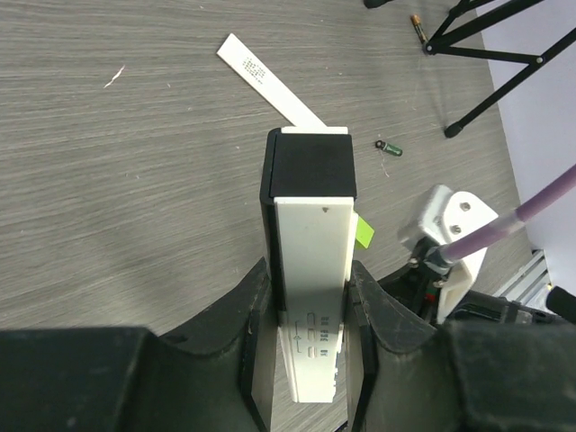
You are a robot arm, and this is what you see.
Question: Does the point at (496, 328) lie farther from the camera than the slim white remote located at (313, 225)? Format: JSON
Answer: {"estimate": false}

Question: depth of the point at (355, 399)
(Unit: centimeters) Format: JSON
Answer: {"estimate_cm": 9.1}

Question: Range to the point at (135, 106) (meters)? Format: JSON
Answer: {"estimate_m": 0.320}

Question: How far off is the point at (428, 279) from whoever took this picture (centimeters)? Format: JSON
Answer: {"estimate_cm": 24.0}

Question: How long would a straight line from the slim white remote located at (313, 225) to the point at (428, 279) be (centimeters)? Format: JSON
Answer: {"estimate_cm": 17.0}

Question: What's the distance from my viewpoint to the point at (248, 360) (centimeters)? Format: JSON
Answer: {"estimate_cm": 7.9}

